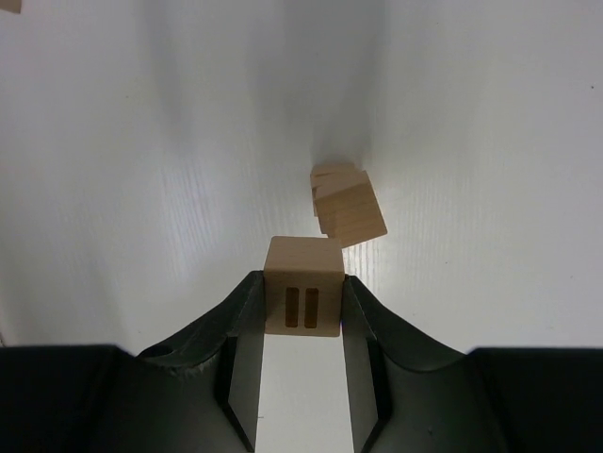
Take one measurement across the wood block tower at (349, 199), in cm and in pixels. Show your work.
True size ≈ 3.1 cm
Endpoints: (313, 212), (373, 192)
Apparent size = √((373 - 313)² + (212 - 192)²) = 63 px
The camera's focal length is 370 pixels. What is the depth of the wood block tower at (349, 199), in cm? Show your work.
Depth = focal length × true size / apparent size = 370 × 3.1 / 63 = 18.2 cm
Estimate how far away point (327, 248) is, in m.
0.15
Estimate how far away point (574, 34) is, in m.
0.23
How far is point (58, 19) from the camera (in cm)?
24.9
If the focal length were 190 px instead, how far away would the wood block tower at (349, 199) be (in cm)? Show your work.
Depth = focal length × true size / apparent size = 190 × 3.1 / 63 = 9.3 cm
